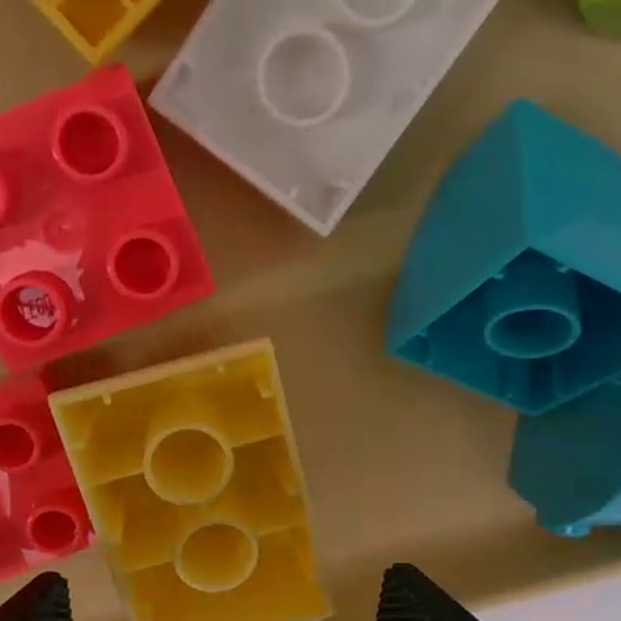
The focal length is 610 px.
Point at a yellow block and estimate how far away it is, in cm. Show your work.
Location: (199, 507)
Opposite edges: (99, 532), (300, 478)
Apparent span = √((300 - 99)² + (532 - 478)²) = 208 px
Real span ≈ 3.2 cm
Distance from the camera = focal length × real span / apparent span = 610 × 3.2 / 208 = 9.4 cm
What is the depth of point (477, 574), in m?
0.124
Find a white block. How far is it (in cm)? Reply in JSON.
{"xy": [324, 97], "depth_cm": 8.7}
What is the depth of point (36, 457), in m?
0.099
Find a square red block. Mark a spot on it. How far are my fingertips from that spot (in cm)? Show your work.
Where the fingertips would meet: pixel (227, 602), depth ≈ 9.5 cm
Square red block: pixel (58, 219), depth ≈ 8.2 cm
Ahead = object depth - fingertip depth = 8.2 - 9.5 = -1.3 cm
Right of the fingertips ≈ -2.3 cm
Down from the fingertips ≈ -5.6 cm
Total distance = √(ahead² + right² + down²) = √((-1.3)² + (-2.3)² + (-5.6)²) = 6.2 cm
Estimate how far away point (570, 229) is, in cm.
8.1
